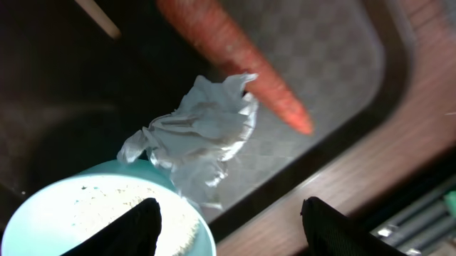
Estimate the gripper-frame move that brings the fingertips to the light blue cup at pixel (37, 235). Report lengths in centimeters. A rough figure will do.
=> 12 centimeters left, 5 centimeters down and 3 centimeters forward, gripper frame.
